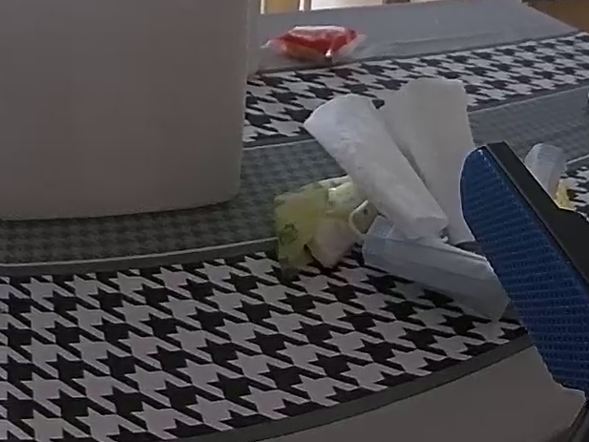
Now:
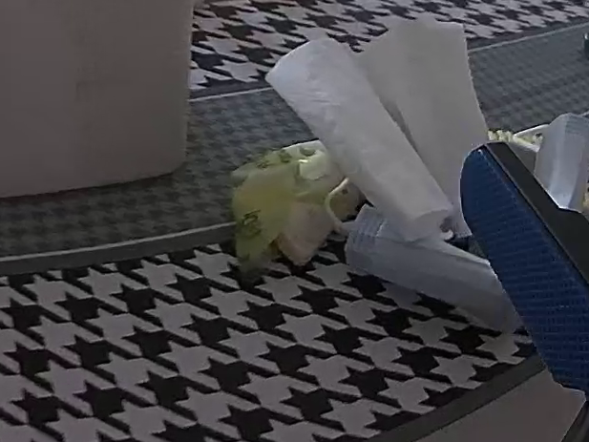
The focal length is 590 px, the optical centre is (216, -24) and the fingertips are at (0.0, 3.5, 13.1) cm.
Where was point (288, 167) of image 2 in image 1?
[319, 192]
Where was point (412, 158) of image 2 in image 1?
[417, 183]
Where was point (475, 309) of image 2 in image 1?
[471, 298]
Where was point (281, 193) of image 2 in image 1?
[313, 211]
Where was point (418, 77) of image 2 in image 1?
[424, 122]
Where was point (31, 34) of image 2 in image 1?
[122, 87]
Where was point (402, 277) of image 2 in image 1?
[409, 272]
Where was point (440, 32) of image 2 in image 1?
[443, 85]
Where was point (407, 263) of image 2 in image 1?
[412, 260]
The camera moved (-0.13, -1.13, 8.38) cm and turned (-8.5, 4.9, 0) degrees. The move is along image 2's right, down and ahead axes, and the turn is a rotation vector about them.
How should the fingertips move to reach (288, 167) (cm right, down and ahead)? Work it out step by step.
Same point in image 1: (319, 192)
Lens distortion: too large to triangulate
Depth ≈ 25.6 cm
Right of the camera ≈ 3.3 cm
Down from the camera ≈ 8.6 cm
Offset = (right, down, depth) - fingertips = (3.3, 8.6, 25.6) - (0.0, 3.5, 13.1) = (3.3, 5.1, 12.5) cm
Between the fingers? no
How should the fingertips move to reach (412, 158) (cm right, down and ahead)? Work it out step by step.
Same point in image 1: (417, 183)
Lens distortion: too large to triangulate
Depth ≈ 23.8 cm
Right of the camera ≈ 8.5 cm
Down from the camera ≈ 7.9 cm
Offset = (right, down, depth) - fingertips = (8.5, 7.9, 23.8) - (0.0, 3.5, 13.1) = (8.5, 4.4, 10.7) cm
Between the fingers? no
